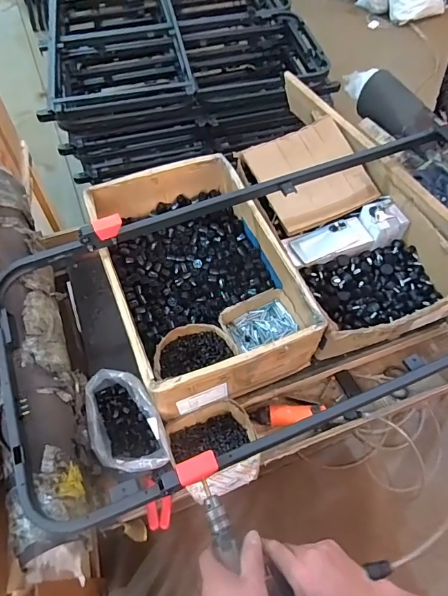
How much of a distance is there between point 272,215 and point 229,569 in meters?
0.736

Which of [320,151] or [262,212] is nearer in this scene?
[262,212]

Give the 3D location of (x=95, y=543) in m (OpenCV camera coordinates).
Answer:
(-0.381, 0.728, 1.245)

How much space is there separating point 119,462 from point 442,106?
43.91 inches

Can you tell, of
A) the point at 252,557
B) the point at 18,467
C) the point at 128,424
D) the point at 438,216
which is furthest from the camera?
the point at 438,216

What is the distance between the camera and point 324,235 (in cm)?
99.5

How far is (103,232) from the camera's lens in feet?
2.617

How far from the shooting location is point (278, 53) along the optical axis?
192.2 centimetres

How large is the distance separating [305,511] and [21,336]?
104.6 centimetres

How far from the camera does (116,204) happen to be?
38.96 inches

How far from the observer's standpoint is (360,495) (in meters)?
1.342

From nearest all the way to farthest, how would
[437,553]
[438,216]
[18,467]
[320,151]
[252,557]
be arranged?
[252,557] → [18,467] → [438,216] → [320,151] → [437,553]

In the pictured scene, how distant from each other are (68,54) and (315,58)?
996mm

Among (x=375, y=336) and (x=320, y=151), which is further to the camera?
(x=320, y=151)

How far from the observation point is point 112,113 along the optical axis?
4.963 feet

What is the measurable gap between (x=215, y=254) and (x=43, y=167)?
1598 millimetres

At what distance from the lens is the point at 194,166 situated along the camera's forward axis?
102.1 centimetres

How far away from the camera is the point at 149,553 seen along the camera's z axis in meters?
1.313

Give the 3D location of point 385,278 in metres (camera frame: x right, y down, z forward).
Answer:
(0.375, -0.046, 0.975)

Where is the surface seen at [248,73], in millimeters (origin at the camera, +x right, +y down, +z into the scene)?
(120, -1099, 2060)

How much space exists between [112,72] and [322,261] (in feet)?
4.616

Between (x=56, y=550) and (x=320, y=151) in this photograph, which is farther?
(x=320, y=151)

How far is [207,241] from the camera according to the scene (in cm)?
102.0
